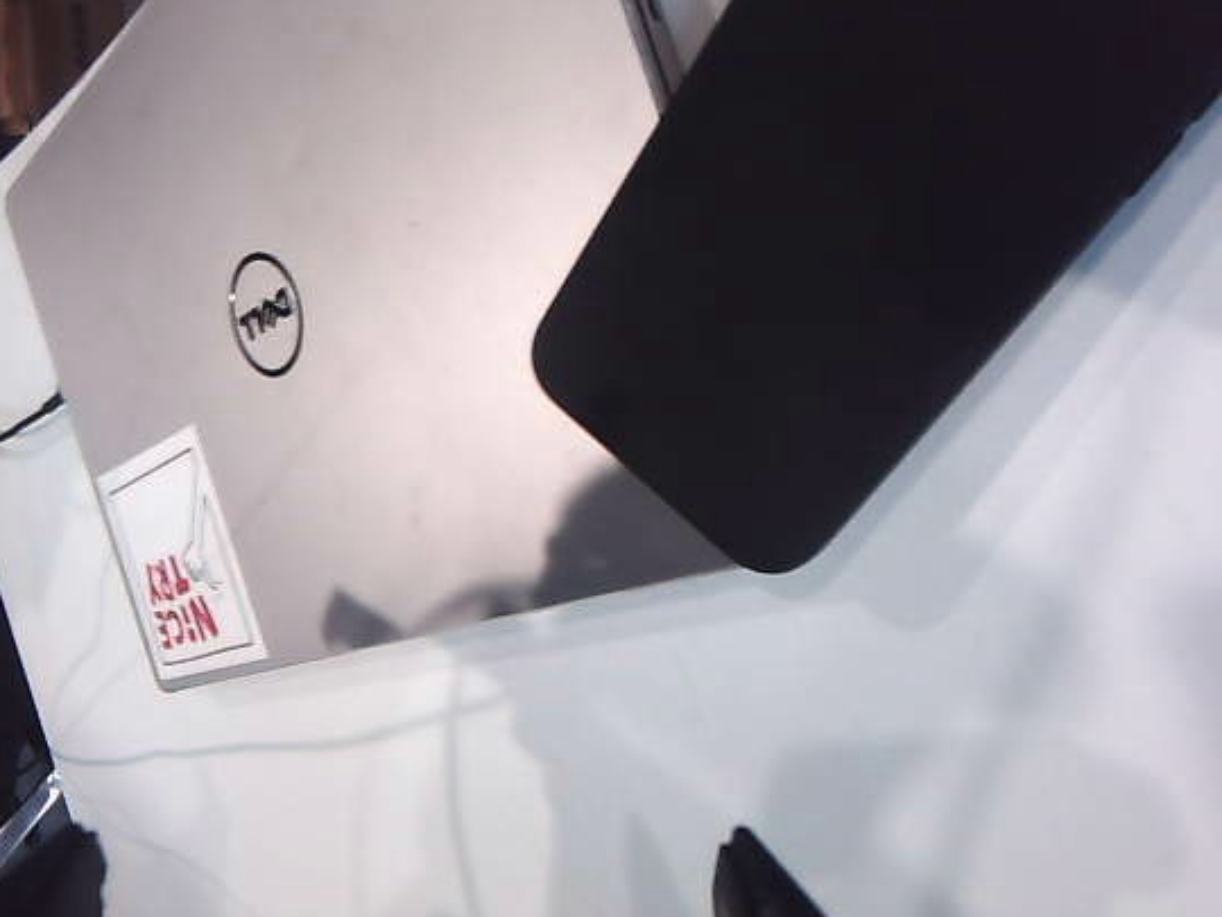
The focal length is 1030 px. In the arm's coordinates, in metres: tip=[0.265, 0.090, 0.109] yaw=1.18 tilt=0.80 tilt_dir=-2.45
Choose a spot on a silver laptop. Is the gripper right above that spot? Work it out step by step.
Silver laptop: pixel (304, 220)
Where the gripper would land: (1006, 540)
Offset right in the image: about -0.202 m
Offset up in the image: about 0.065 m
Image right, in the arm's axes = (cos(yaw), sin(yaw)) = (cos(1.18), sin(1.18)) = (0.381, 0.925)
Image up, in the arm's axes = (-sin(yaw), cos(yaw)) = (-0.925, 0.381)
Move = offset right * image right + offset up * image up = -0.202 * (0.381, 0.925) + 0.065 * (-0.925, 0.381) = (-0.137, -0.162) m
New position = tip + move = (0.265, 0.090) + (-0.137, -0.162) = (0.128, -0.072) m
Length of the move = sqrt((-0.137)^2 + (-0.162)^2) = 0.212 m
Lined up (within 0.02 m)? 0.212 >= 0.02, so no
